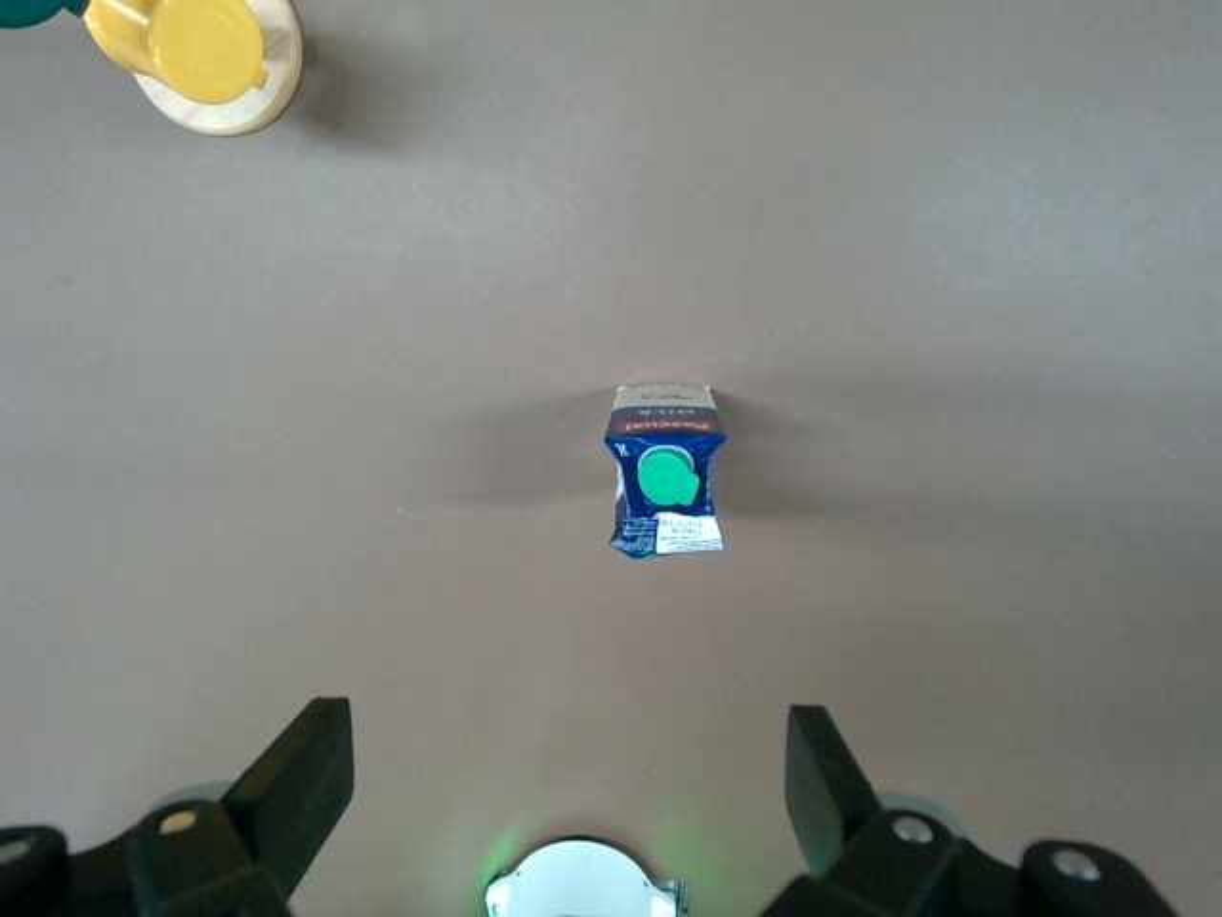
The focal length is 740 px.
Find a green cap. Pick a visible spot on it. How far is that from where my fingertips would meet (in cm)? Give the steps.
Where the fingertips would meet: pixel (570, 746), depth ≈ 16.4 cm
Green cap: pixel (669, 476), depth ≈ 41.9 cm
Ahead = object depth - fingertip depth = 41.9 - 16.4 = 25.5 cm
Right of the fingertips ≈ 4.0 cm
Down from the fingertips ≈ -5.7 cm
Straight-line distance = sqrt(ahead^2 + right^2 + down^2) = sqrt(25.5^2 + 4.0^2 + (-5.7)^2) = 26.4 cm
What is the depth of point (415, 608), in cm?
67.2
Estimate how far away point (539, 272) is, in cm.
59.1
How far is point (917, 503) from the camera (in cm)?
62.6
